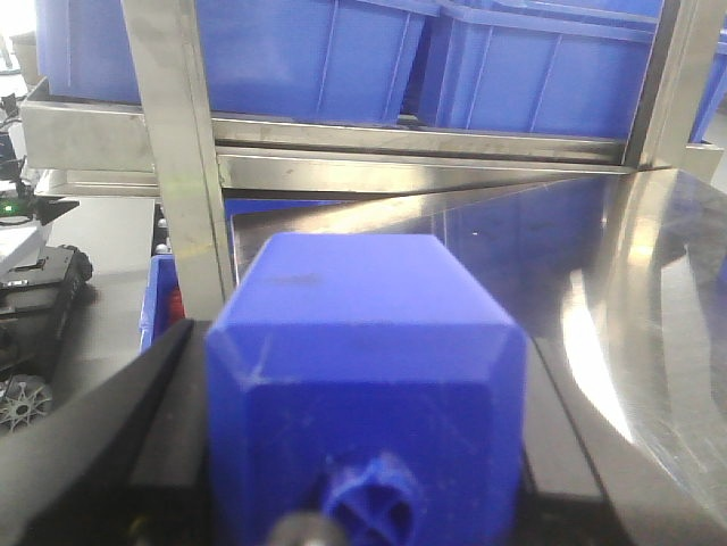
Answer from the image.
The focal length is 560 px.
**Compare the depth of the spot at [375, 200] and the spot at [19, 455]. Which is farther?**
spot at [375, 200]

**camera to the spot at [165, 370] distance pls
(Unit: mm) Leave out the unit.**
95

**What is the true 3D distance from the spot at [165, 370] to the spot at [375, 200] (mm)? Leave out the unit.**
572

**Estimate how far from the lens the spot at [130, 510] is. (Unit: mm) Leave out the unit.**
70

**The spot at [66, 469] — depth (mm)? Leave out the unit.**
64

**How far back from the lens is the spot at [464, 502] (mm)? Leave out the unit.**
70

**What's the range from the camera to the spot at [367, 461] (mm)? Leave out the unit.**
69

